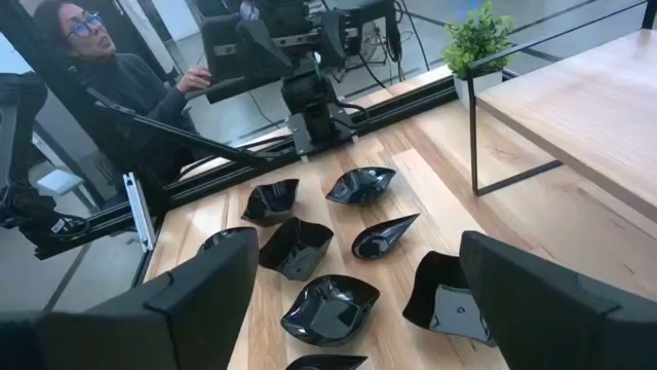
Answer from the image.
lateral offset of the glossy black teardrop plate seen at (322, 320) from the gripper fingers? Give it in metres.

left 0.017

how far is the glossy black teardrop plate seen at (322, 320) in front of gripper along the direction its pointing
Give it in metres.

0.180

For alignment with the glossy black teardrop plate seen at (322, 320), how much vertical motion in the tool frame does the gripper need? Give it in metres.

down 0.197

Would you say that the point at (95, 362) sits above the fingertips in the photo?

no

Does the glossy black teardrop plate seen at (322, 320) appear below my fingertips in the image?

yes

